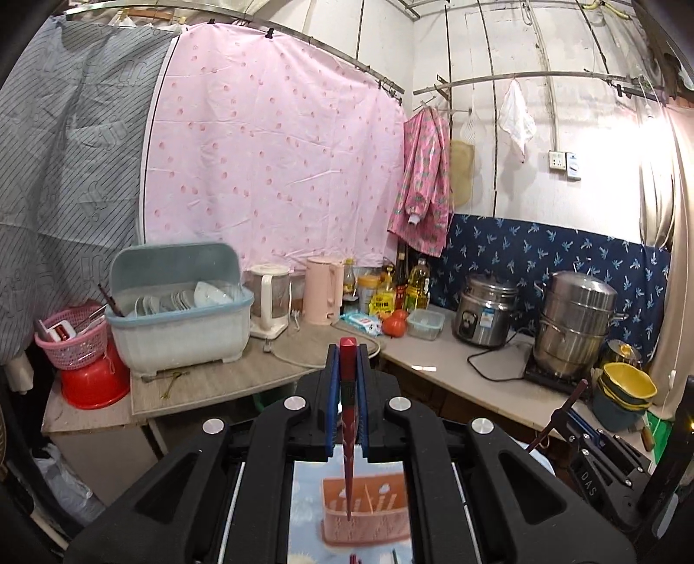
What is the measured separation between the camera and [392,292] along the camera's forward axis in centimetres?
113.7

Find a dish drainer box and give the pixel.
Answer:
[178,308]

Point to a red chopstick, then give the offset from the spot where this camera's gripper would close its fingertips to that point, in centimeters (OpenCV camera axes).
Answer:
[348,368], offset (0.1, 0.3, -2.0)

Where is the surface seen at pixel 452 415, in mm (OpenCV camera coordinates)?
(361, 458, 785)

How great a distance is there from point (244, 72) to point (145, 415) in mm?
1035

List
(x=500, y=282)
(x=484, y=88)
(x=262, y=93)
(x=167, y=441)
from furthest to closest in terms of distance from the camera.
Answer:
(x=484, y=88) > (x=500, y=282) > (x=262, y=93) > (x=167, y=441)

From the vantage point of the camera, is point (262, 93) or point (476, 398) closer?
point (476, 398)

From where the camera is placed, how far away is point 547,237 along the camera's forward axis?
2.954 feet

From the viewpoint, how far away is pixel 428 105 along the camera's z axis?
1.191 meters

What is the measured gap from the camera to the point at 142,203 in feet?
1.951

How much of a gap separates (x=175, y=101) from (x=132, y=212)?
14.48 inches

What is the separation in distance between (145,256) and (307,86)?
0.838 metres

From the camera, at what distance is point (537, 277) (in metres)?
0.963

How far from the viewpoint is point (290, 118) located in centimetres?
83.4

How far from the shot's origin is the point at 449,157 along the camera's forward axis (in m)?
1.295

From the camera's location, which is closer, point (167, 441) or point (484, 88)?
point (167, 441)

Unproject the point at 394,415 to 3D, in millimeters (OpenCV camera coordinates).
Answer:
(14, 39, 71)

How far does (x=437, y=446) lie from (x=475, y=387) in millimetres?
781

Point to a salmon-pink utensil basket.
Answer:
[365,512]

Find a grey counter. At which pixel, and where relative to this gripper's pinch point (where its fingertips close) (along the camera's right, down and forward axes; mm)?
[217,382], offset (-322, 213, 444)

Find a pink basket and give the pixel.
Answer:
(73, 343)

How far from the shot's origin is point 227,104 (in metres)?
0.658
